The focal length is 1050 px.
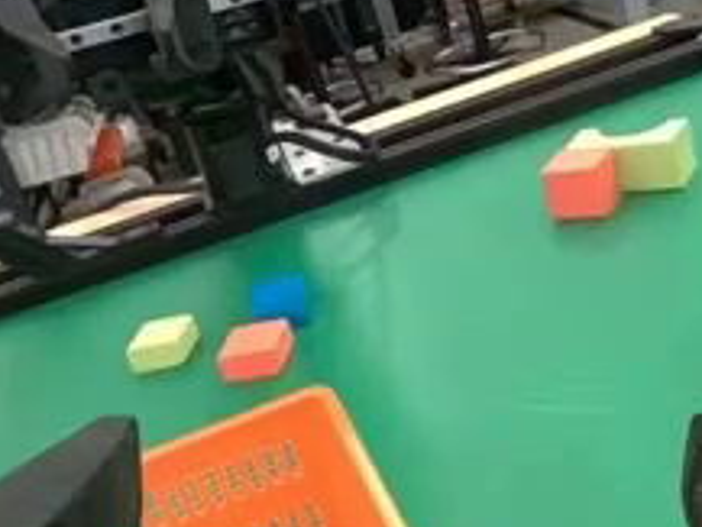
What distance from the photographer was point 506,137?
697mm

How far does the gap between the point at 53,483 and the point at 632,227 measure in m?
0.47

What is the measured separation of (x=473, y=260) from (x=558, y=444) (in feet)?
0.58

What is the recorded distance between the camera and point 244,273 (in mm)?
623

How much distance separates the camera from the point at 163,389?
0.52m

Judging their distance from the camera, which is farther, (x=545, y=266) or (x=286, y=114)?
(x=286, y=114)

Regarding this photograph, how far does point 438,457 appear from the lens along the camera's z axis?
1.311 feet

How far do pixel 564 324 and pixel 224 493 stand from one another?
18.1cm

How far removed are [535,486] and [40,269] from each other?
0.42 m

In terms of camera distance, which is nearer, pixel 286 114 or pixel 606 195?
pixel 606 195

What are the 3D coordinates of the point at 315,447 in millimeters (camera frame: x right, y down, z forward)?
(-12, 62, 350)

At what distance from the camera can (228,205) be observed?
69.2cm

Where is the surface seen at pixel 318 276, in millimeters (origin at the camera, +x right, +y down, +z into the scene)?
(-19, 7, 586)

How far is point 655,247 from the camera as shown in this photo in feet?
1.64

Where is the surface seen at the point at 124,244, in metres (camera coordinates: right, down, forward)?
(-0.149, -0.013, 0.683)

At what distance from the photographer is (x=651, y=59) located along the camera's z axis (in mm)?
714

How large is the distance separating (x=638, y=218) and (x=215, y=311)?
0.763 feet

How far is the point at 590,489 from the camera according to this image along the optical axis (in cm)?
35.7

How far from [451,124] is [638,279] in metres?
0.27

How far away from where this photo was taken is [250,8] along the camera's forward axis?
1.728ft
